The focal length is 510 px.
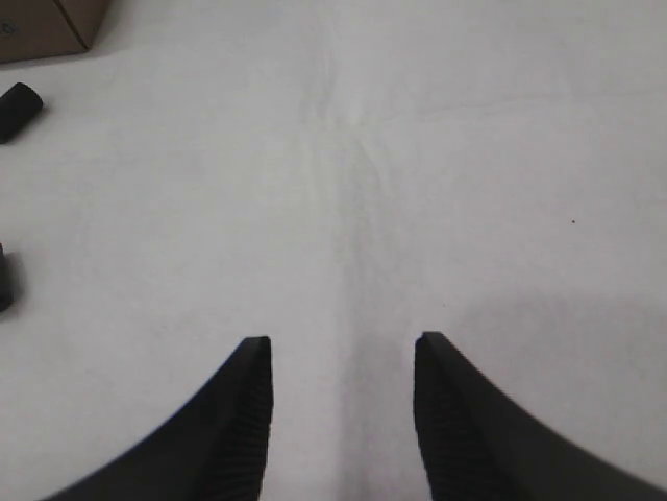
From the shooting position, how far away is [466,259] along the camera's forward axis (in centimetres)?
21.9

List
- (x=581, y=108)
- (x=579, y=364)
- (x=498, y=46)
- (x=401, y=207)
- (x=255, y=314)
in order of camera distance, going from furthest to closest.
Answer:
(x=498, y=46) → (x=581, y=108) → (x=401, y=207) → (x=255, y=314) → (x=579, y=364)

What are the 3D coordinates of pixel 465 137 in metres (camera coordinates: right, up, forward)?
(0.065, 0.047, 0.263)

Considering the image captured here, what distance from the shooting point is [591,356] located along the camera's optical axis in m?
0.19

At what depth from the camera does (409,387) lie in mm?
103

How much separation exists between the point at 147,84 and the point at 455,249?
0.716ft

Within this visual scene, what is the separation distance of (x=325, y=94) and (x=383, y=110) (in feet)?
0.12

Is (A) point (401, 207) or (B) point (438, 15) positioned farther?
(B) point (438, 15)

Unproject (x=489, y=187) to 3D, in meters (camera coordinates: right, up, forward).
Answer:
(0.071, 0.019, 0.241)

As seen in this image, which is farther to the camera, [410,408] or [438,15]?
[438,15]

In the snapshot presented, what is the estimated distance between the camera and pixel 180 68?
32.5 cm

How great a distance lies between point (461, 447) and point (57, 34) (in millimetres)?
346

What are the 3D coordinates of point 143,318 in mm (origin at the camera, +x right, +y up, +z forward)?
(-84, -38, 218)

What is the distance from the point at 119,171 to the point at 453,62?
0.650ft

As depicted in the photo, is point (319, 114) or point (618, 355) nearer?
point (618, 355)

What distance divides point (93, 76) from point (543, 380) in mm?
311

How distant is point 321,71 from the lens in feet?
1.01

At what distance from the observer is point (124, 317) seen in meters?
0.22

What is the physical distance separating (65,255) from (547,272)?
0.22m

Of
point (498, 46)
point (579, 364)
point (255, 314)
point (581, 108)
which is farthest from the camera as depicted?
point (498, 46)

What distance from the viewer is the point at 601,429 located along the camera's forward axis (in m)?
0.17

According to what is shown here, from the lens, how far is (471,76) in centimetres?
29.1

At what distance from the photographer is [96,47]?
34.8 cm
